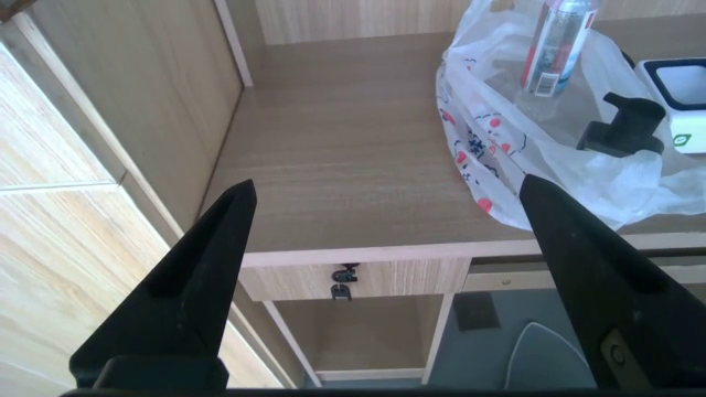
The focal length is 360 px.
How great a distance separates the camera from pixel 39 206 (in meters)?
0.32

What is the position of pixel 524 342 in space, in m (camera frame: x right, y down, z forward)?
(0.447, 0.362, 0.951)

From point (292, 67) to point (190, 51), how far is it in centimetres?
20.7

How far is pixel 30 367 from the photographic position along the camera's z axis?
25.77 inches

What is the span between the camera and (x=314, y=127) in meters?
0.50

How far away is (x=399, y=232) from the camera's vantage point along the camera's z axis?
15.07 inches

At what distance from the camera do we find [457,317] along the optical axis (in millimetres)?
1001

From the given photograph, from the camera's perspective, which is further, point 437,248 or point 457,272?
point 457,272

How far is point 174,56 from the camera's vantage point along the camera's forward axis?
0.38 metres

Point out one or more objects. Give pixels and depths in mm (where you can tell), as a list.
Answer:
- bag [496,164]: 366 mm
- locked drawer [344,278]: 413 mm
- dark bottle [629,124]: 288 mm
- clear bottle [553,50]

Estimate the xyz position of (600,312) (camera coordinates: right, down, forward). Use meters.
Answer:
(0.059, 0.026, 0.087)

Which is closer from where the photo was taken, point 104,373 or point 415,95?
point 104,373

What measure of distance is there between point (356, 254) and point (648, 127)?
273 mm

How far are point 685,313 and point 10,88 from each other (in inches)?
13.68

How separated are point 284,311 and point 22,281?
0.33 m

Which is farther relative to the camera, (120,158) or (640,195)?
(120,158)

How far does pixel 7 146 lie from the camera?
0.879ft

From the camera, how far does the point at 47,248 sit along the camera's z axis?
0.37 m
